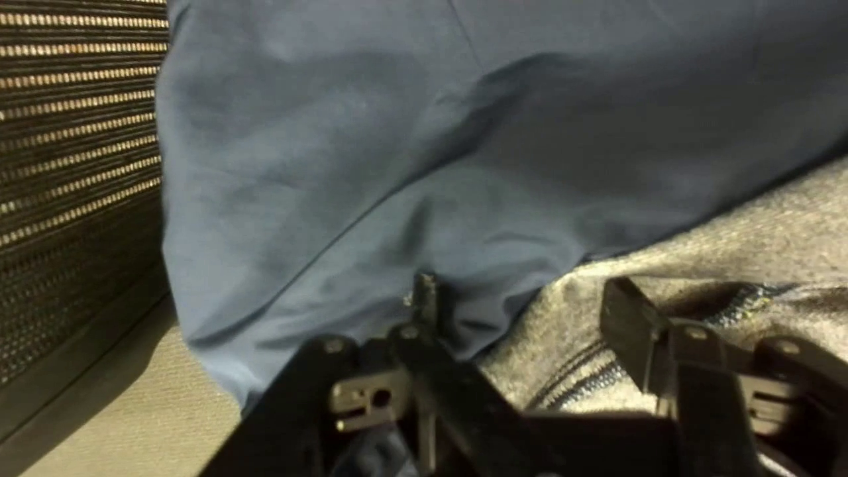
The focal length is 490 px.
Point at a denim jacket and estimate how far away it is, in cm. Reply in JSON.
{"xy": [318, 145], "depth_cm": 15.2}
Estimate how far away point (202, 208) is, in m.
0.157
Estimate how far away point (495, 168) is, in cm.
14.7
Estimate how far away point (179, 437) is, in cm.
119.9
